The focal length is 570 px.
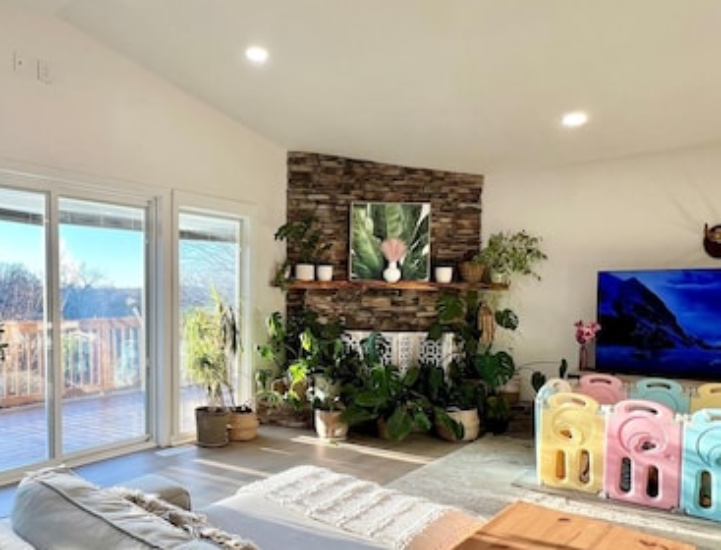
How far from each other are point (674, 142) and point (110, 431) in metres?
5.35

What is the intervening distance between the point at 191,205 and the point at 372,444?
104 inches

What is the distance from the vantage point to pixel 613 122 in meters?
5.06

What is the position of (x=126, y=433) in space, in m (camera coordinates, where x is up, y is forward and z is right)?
(-1.31, 4.34, -1.94)

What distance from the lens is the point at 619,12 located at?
144 inches

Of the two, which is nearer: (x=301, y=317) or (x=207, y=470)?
(x=207, y=470)

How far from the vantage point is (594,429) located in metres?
4.05

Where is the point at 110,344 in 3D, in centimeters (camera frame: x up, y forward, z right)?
(-56, 424, -200)

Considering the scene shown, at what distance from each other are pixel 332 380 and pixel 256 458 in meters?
1.21

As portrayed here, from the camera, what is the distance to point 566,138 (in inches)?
213

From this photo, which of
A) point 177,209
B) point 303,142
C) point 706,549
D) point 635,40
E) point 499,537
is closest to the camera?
point 499,537

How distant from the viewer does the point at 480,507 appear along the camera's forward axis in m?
3.62

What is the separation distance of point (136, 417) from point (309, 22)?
3236 millimetres

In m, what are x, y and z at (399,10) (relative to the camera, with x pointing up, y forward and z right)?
(1.55, 3.64, 0.19)

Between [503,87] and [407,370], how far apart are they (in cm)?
263

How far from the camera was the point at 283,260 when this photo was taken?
5.73 m

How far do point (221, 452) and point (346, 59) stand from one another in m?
3.16

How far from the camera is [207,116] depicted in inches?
194

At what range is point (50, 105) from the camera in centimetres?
374

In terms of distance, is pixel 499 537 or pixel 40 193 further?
pixel 40 193

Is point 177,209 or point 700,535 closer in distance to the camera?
point 700,535

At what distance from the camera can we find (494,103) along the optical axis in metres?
4.74

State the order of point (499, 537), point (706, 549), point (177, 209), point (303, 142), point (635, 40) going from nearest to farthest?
point (499, 537) < point (706, 549) < point (635, 40) < point (177, 209) < point (303, 142)
